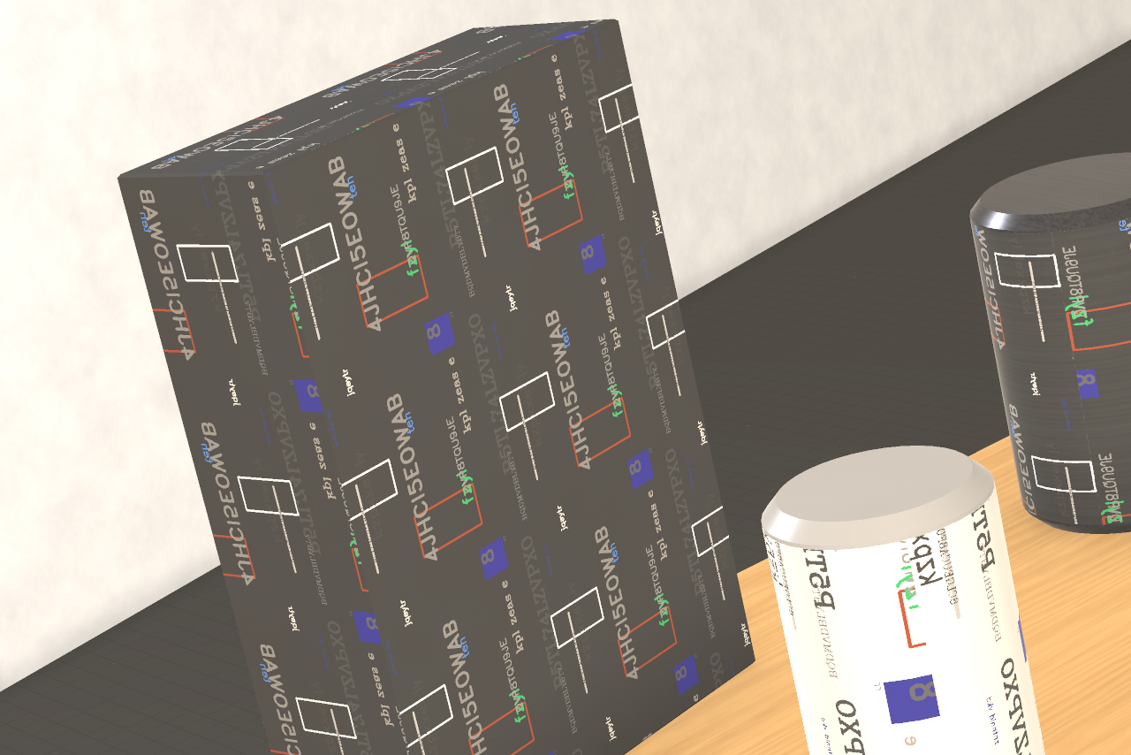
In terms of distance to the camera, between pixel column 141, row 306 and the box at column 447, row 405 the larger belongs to pixel column 141, row 306.
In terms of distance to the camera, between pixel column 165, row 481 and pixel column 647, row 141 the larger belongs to pixel column 647, row 141.
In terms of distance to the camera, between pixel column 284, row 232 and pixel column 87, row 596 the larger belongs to pixel column 87, row 596.
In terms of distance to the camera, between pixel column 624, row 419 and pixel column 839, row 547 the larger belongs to pixel column 624, row 419.
